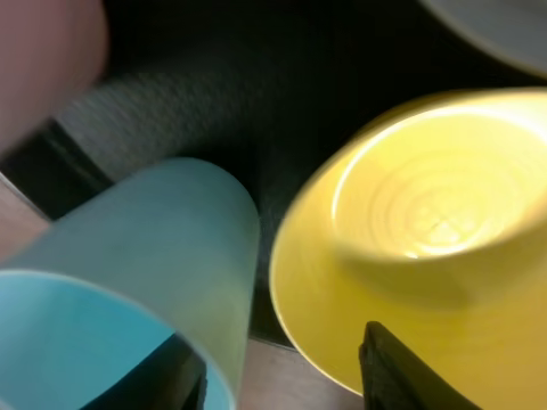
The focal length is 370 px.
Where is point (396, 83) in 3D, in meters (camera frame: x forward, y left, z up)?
(0.127, -0.043, 0.042)

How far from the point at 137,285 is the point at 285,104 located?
0.086 meters

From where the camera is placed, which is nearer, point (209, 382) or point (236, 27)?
point (209, 382)

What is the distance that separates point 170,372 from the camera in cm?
6.9

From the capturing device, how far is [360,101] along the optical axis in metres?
0.132

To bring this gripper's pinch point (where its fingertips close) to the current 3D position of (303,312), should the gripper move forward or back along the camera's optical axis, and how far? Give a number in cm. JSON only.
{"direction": "forward", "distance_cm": 3.8}

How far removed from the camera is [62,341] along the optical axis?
0.116 meters

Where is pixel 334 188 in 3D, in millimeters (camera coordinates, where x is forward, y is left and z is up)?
(147, -24, 7)

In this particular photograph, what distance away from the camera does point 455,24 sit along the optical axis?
10.7cm

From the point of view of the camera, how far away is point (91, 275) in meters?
0.080

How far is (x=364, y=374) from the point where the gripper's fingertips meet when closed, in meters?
0.022

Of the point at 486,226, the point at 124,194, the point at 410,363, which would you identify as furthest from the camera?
the point at 486,226

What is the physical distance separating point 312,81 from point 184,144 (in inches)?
2.34

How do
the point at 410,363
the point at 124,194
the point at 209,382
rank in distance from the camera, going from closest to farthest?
the point at 410,363
the point at 209,382
the point at 124,194

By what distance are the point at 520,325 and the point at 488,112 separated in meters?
0.083

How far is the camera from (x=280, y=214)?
0.164 metres

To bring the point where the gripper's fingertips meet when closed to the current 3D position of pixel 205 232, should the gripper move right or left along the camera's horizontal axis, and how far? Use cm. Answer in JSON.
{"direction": "left", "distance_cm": 2.2}

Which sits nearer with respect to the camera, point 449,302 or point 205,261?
point 205,261

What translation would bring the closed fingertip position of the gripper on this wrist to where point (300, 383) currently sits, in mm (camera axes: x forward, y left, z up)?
(130, -15, -75)

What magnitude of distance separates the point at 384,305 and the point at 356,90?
8.9 centimetres

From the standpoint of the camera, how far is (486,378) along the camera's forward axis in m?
0.137

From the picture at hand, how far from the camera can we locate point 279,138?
0.145m

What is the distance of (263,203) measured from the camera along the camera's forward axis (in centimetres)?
16.2

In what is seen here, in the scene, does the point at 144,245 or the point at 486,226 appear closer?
the point at 144,245

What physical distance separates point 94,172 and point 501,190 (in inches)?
6.78

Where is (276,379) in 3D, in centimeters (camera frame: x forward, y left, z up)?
(22.8, -0.2, -10.8)

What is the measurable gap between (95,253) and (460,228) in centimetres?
13.0
